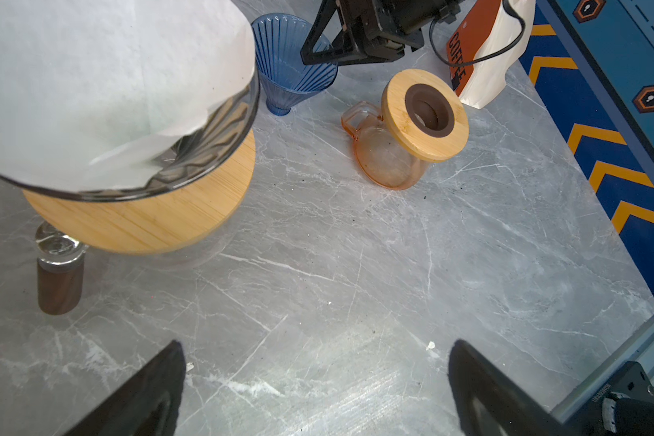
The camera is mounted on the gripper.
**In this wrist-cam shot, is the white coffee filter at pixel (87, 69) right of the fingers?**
no

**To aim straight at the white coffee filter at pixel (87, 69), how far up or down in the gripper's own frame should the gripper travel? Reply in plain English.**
In the end effector frame, the vertical misalignment between the approach axis and the white coffee filter at pixel (87, 69) is 3.2 inches up.

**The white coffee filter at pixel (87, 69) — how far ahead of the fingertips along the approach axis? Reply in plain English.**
In the pointing direction, the distance still to close between the jaws and the white coffee filter at pixel (87, 69) is 3.2 inches.

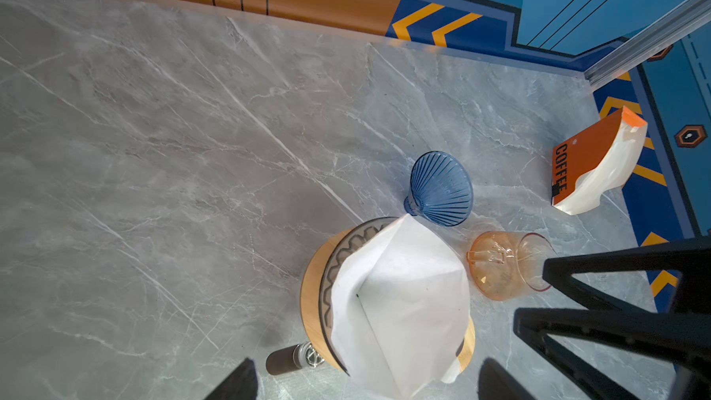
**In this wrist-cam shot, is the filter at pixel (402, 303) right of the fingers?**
yes

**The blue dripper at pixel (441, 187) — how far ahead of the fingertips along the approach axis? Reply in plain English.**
In the pointing direction, the distance still to close between the jaws and the blue dripper at pixel (441, 187) is 12.0 inches.

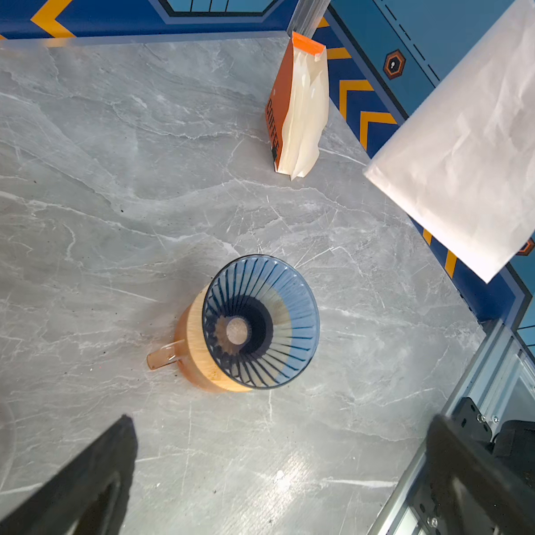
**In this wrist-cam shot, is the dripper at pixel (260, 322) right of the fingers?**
no

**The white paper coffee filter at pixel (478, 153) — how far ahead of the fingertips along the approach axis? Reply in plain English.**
In the pointing direction, the distance still to close between the jaws and the white paper coffee filter at pixel (478, 153) is 4.5 inches.

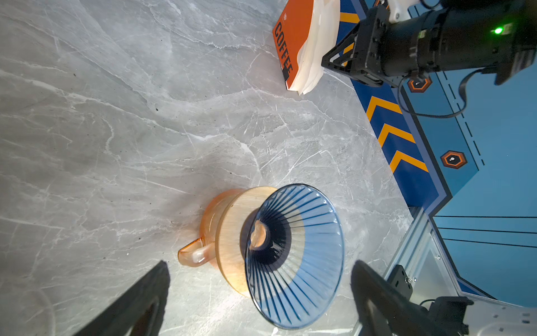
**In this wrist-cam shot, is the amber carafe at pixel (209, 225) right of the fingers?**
no

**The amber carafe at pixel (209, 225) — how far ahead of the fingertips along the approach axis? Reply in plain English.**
In the pointing direction, the distance still to close between the jaws and the amber carafe at pixel (209, 225) is 4.4 inches.

